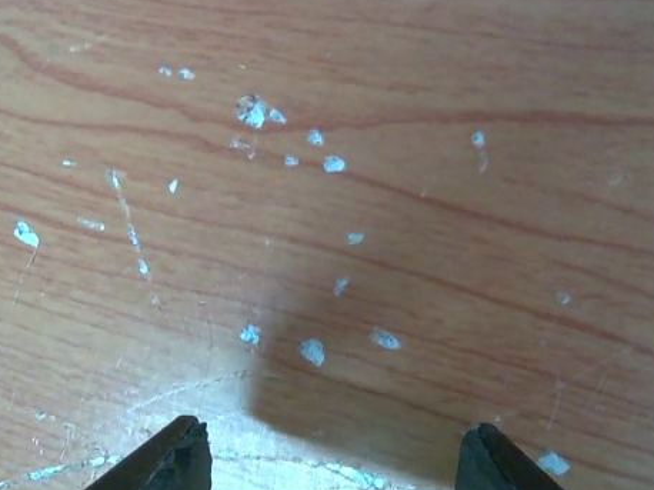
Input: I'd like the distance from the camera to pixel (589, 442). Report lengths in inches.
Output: 3.6
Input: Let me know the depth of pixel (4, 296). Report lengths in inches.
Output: 4.6
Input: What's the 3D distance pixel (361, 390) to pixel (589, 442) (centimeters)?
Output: 3.9
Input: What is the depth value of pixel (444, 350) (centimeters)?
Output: 9.5
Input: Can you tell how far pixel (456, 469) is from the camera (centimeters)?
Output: 9.7
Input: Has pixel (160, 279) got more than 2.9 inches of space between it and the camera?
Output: yes
